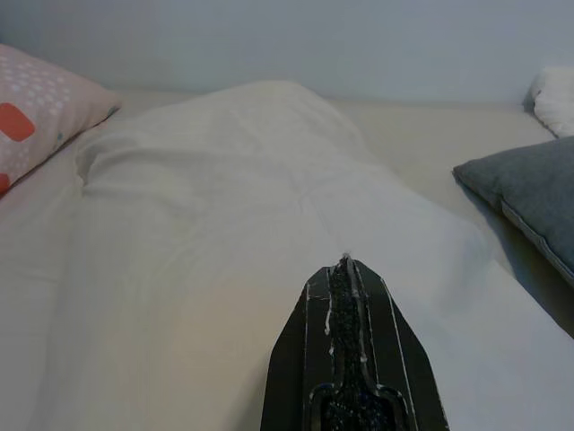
Question: How far back from the lens is the spot at (444, 200) in inches? Round it. Format: JSON
Answer: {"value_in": 21}

Question: Which has the larger depth value, the spot at (78, 107) or the spot at (179, 160)? Format: JSON
Answer: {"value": "spot at (78, 107)"}

Question: Work out how far the spot at (39, 252) is from the spot at (444, 200). Measure in inches. Round it. Format: JSON
Answer: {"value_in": 21}

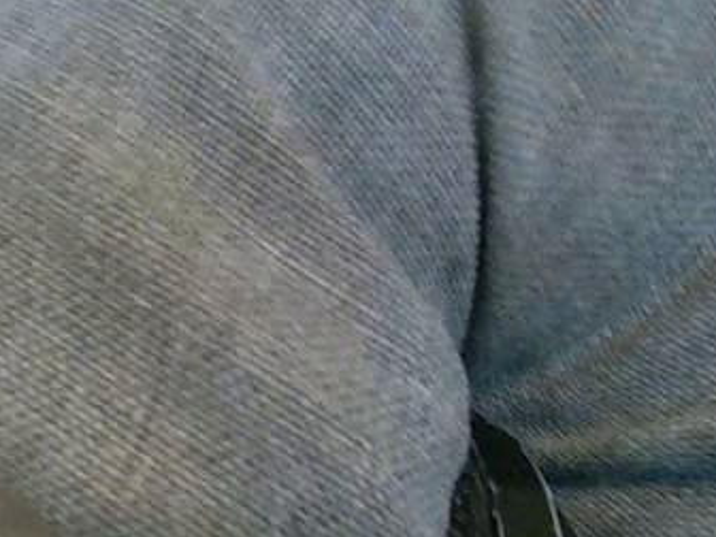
Question: How far back from the lens is the spot at (557, 156) in inches? Round it. Format: JSON
Answer: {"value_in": 3}

Question: Which has the larger depth value, the spot at (680, 139) or the spot at (275, 256)? Format: JSON
Answer: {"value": "spot at (680, 139)"}

Question: Work out how far the spot at (3, 141) is from the spot at (557, 156). Measure in inches. Round it. Format: JSON
Answer: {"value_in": 2}

